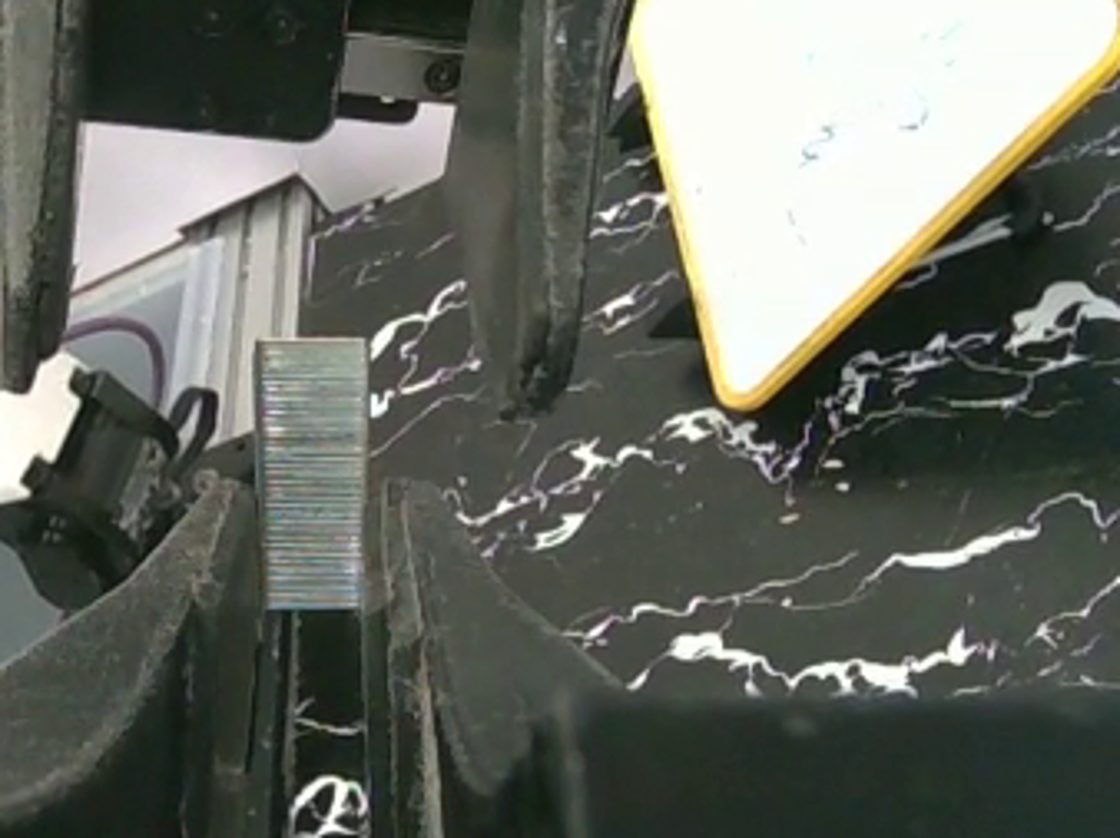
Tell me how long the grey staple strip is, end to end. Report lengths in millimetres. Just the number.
31

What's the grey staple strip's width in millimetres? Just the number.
12

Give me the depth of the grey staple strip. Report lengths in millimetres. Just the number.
148

